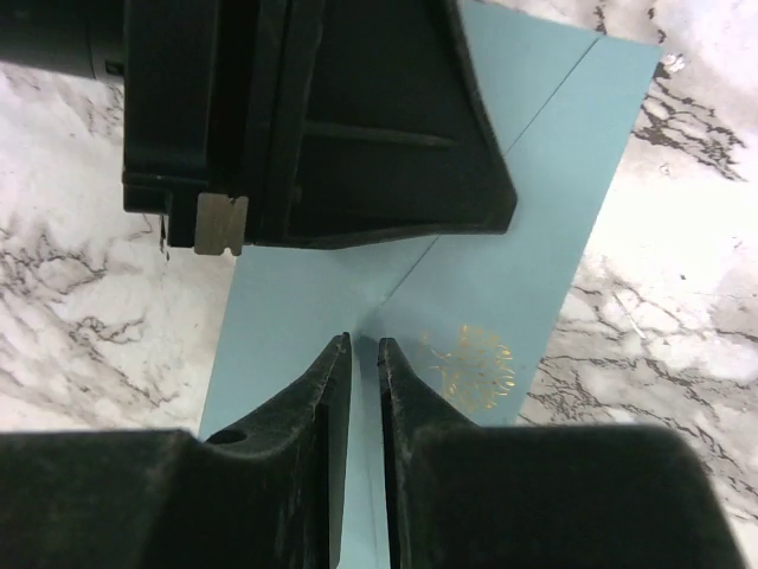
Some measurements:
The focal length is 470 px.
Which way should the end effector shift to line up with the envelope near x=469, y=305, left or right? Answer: right
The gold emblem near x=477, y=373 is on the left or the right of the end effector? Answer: right
